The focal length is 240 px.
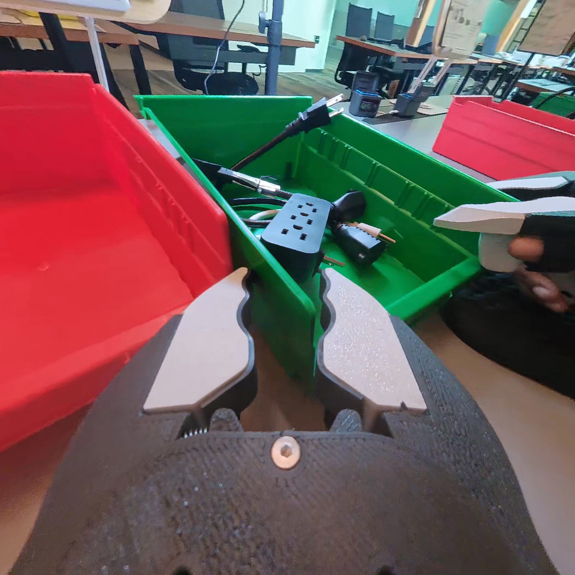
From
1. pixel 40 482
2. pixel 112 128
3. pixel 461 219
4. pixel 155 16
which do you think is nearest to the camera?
pixel 40 482

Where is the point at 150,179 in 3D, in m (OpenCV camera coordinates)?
(-0.110, -0.087, 0.193)

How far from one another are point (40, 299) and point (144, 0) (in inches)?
13.95

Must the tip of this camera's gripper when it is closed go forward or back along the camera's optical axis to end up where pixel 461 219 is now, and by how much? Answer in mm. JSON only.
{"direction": "forward", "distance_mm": 46}

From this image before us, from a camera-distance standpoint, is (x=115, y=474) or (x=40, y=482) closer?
(x=115, y=474)

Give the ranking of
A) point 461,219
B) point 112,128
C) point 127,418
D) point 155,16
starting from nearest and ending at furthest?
point 127,418, point 461,219, point 112,128, point 155,16

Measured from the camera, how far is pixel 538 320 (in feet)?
0.73

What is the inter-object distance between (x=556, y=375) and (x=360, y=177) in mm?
256

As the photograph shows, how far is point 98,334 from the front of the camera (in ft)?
0.58

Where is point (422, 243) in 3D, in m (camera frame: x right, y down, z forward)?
(0.138, -0.045, 0.247)

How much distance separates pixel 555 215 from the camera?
0.16 meters

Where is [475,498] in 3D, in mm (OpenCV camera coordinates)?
(37, 41, 47)

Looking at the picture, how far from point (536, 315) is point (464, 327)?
0.246 ft

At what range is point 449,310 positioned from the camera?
0.755 feet

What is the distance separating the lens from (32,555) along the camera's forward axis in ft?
0.13

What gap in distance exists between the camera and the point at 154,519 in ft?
0.14

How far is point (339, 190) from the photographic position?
310 millimetres

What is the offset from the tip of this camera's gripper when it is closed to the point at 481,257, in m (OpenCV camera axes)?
(0.161, -0.016, 0.055)

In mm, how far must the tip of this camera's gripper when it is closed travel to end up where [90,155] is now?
302

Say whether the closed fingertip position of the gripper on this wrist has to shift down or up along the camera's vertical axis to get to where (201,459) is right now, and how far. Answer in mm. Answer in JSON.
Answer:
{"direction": "down", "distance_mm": 44}

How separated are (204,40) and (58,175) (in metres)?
1.75

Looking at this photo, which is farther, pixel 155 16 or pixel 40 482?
pixel 155 16

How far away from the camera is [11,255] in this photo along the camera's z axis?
0.21 metres

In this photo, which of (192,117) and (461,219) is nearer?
(461,219)

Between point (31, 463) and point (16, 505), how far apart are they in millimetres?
17

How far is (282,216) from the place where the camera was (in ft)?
0.60

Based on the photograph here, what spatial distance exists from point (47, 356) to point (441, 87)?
559.6 centimetres
